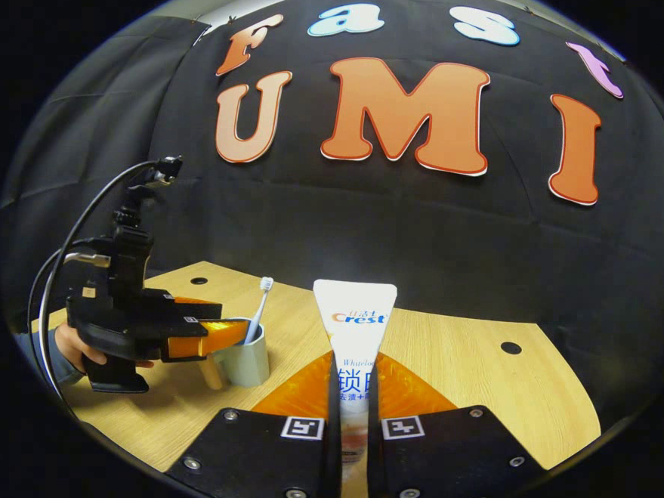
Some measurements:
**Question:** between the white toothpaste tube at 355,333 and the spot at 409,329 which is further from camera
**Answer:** the spot at 409,329

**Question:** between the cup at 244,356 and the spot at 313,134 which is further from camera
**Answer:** the spot at 313,134

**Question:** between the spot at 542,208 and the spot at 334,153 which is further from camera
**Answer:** the spot at 334,153

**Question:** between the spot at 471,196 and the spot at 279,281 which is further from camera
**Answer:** the spot at 279,281

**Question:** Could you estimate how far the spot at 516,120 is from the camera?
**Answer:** 0.317 m

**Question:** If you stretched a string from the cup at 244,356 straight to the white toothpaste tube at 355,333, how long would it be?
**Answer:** 0.214 m

